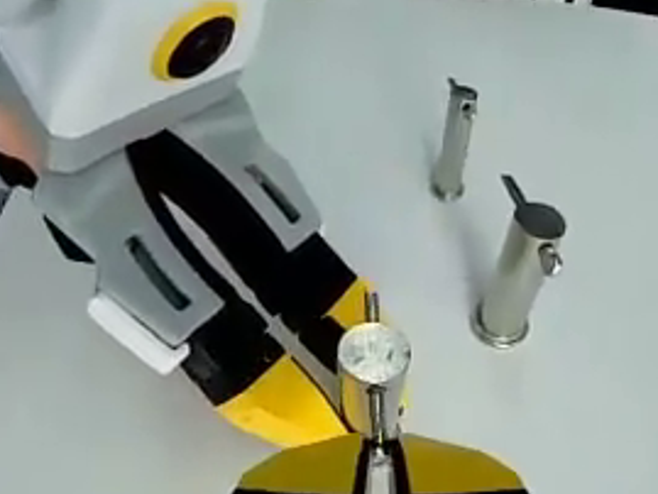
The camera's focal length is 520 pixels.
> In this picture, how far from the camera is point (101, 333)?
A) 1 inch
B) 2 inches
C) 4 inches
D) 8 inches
D
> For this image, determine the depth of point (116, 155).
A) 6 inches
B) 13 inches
A
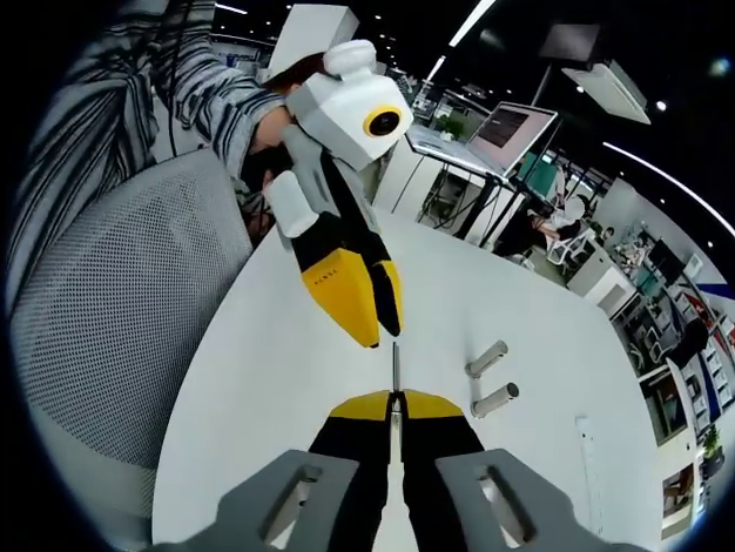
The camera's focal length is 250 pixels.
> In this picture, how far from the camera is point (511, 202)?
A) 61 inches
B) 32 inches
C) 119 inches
A
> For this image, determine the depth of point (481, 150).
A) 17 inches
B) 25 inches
B
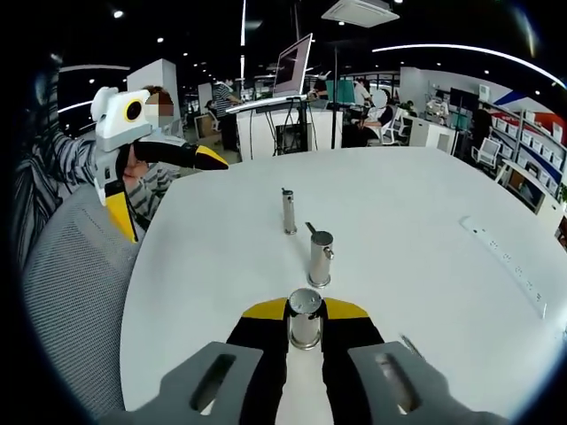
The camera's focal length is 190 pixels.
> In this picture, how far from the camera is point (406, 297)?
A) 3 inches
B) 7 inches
B
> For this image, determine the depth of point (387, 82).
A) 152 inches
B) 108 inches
A
